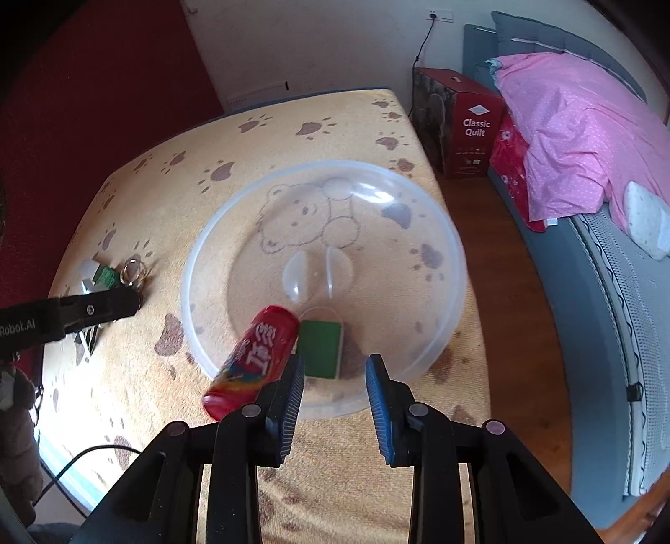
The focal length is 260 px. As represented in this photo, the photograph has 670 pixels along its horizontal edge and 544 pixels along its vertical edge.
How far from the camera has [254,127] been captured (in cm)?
36.0

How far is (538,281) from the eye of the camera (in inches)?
34.51

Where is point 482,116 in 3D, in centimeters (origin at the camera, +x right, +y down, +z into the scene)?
(69.1, -84.7, 85.8)

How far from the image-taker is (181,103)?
851mm

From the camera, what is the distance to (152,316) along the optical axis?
22.6 cm

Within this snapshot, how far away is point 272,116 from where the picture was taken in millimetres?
372

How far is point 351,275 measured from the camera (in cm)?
21.2

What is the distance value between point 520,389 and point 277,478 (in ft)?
3.071

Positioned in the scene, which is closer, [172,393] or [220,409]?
[220,409]

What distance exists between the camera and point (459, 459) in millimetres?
64

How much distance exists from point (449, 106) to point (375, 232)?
1140 millimetres

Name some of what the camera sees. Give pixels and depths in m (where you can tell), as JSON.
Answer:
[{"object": "red box", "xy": [461, 121], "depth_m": 0.902}, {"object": "red tube", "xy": [251, 360], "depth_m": 0.134}, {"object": "clear plastic bowl", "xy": [419, 234]}, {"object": "green block", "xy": [320, 350], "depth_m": 0.168}]

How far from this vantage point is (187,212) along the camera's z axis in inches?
11.23

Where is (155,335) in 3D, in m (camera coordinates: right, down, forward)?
(-0.184, 0.041, 0.215)

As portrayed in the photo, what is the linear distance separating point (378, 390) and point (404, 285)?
0.411ft

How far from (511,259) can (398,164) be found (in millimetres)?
974

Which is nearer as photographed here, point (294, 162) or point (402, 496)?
point (402, 496)
